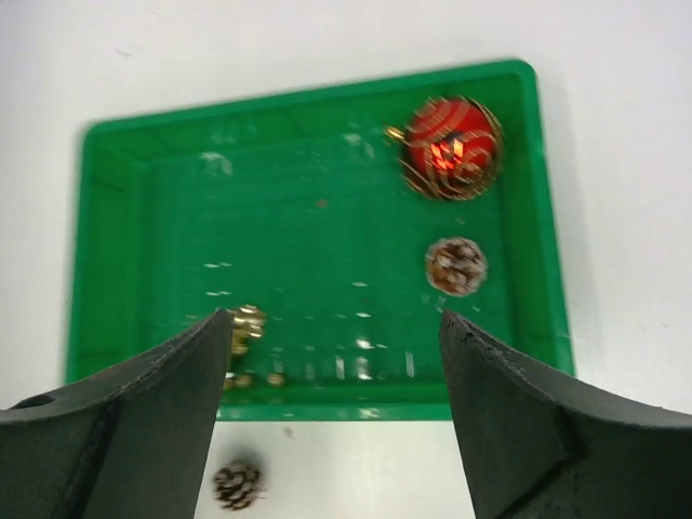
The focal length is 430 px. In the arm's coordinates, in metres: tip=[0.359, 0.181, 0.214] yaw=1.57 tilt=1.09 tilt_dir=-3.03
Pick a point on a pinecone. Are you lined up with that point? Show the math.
Pinecone: at (239, 480)
Where the gripper would land if lowered vertically: (388, 337)
Offset right in the picture ≈ -0.114 m
Offset up in the picture ≈ -0.110 m
Picture right, in the arm's axes = (cos(yaw), sin(yaw)) = (cos(1.57), sin(1.57)) = (0.001, 1.000)
Picture up, in the arm's axes = (-sin(yaw), cos(yaw)) = (-1.000, 0.001)
Move = offset right * picture right + offset up * picture up = -0.114 * (0.001, 1.000) + (-0.110) * (-1.000, 0.001) = (0.110, -0.114) m
New position = tip + move = (0.359, 0.181) + (0.110, -0.114) = (0.469, 0.067) m
Length of the move = sqrt(0.110^2 + (-0.114)^2) = 0.158 m
Lined up (within 0.02 m)? 0.158 >= 0.02, so no
